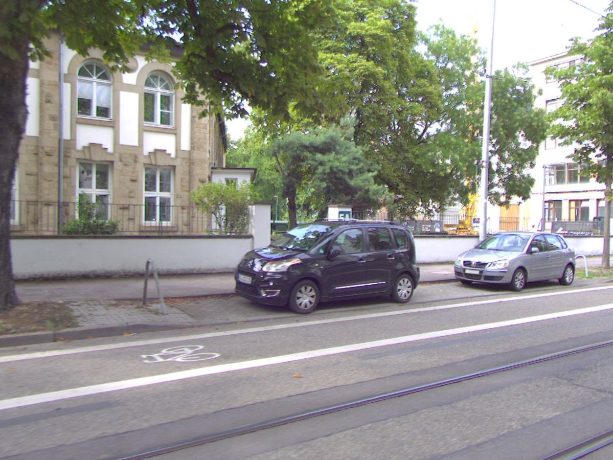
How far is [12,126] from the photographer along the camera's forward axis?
6561 mm

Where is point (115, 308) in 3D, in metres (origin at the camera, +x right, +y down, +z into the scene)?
(-3.08, 1.21, 7.52)

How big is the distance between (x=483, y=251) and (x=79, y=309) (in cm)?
981

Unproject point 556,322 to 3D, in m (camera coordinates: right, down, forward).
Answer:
(3.82, 1.37, 7.78)

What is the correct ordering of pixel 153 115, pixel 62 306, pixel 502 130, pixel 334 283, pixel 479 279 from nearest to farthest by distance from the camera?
1. pixel 62 306
2. pixel 334 283
3. pixel 479 279
4. pixel 153 115
5. pixel 502 130

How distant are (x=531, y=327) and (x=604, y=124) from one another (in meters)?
11.9

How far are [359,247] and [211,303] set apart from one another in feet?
9.88

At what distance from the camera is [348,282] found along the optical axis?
9.41 meters

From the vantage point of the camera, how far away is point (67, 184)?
16.2 m

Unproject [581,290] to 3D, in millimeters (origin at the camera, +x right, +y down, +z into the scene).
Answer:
(6338, 1340, 11741)

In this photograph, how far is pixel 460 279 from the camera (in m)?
13.5

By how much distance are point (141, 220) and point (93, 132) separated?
3500 millimetres

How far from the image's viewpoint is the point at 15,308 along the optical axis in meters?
6.65

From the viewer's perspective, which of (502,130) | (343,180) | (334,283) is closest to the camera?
(334,283)

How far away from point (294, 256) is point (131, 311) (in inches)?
114

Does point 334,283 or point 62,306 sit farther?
point 334,283

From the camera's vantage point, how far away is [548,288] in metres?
11.8

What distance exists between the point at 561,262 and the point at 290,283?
362 inches

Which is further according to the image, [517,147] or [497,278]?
[517,147]

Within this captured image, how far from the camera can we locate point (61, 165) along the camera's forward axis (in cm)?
1607

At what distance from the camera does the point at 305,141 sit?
72.2 feet

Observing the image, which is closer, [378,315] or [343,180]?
[378,315]

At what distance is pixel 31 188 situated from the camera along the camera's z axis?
1551 centimetres
